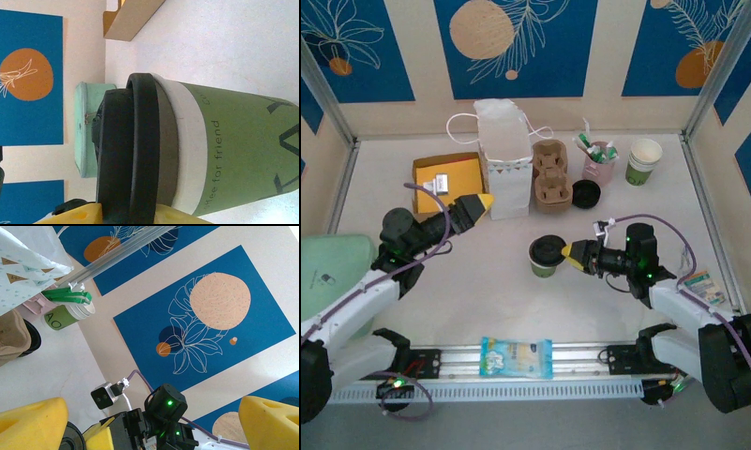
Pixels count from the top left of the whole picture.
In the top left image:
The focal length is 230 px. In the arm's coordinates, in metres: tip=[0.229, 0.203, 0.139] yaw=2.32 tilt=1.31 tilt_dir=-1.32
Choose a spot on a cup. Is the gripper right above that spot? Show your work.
Cup: at (231, 155)
Going straight down, the gripper lands at: (125, 214)
Offset right in the picture ~ 0.001 m
Offset up in the picture ~ 0.023 m
Picture right, in the arm's axes = (cos(yaw), sin(yaw)) = (cos(2.32), sin(2.32)) = (-0.681, 0.732)
Picture up, in the arm's axes = (-sin(yaw), cos(yaw)) = (-0.732, -0.681)
Move = offset right * picture right + offset up * picture up = 0.001 * (-0.681, 0.732) + 0.023 * (-0.732, -0.681) = (-0.018, -0.015) m
New position = tip + move = (0.229, 0.203) + (-0.018, -0.015) = (0.211, 0.188) m
Distance to move = sqrt((-0.018)**2 + (-0.015)**2) = 0.023 m
Lined up (within 0.02 m)? 0.023 >= 0.02, so no
